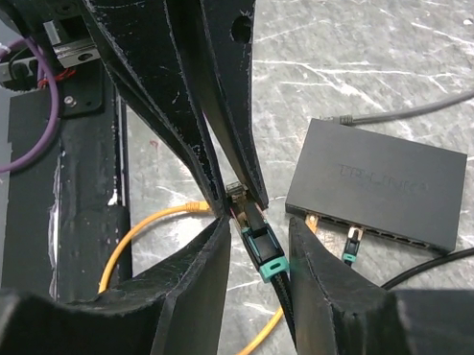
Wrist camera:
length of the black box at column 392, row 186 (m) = 0.156
